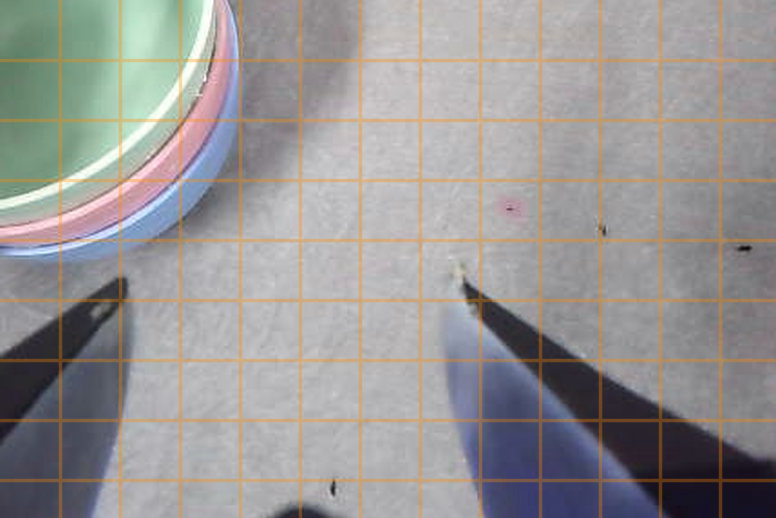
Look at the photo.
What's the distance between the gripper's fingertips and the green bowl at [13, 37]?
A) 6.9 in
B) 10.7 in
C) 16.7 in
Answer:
B) 10.7 in
